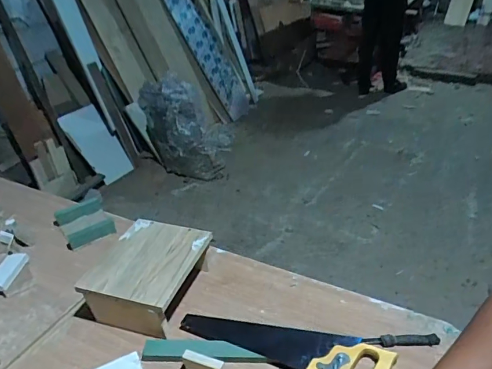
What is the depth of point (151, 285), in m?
0.81
